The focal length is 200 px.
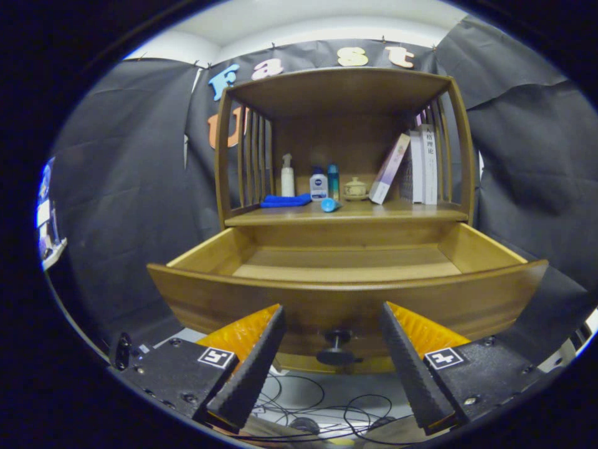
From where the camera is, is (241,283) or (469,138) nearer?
(241,283)

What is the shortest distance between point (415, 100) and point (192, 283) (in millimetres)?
706

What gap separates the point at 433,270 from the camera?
33.0 cm

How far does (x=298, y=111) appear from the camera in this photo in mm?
597

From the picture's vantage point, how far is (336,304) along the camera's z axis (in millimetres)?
151

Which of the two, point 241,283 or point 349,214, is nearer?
point 241,283

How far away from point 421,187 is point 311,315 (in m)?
0.50

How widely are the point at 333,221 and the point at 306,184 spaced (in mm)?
382

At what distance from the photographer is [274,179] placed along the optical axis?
2.416 feet

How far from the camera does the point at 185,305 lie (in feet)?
0.70

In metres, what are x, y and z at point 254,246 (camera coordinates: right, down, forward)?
(-0.123, 0.067, 0.535)

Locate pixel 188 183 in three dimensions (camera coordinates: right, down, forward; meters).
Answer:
(-0.727, -0.300, 1.119)

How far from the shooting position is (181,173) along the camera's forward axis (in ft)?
3.48

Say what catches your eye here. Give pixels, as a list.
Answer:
- cables [319,405]

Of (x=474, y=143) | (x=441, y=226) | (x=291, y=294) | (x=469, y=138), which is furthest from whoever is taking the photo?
(x=474, y=143)

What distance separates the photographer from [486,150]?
59.3cm

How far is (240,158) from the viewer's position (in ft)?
1.75

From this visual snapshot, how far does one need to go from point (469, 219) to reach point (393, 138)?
459 mm
